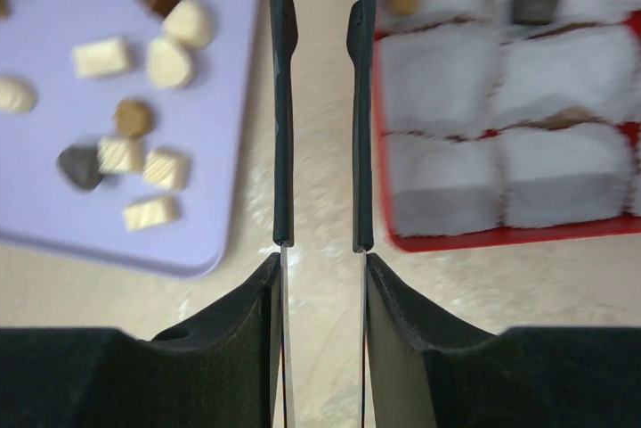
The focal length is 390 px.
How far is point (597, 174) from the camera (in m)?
0.262
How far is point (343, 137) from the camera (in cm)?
28.2
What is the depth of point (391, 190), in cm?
27.9
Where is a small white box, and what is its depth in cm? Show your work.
Pixel: (120, 151)
Endpoints: (98, 155), (142, 155)
Span in pixels = 142 - 98 = 44 px
Real span: about 3.1 cm
Distance = focal length * real span / span in pixels = 390 * 3.1 / 44 = 27.5 cm
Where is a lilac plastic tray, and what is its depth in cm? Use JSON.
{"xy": [20, 207], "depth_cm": 31.0}
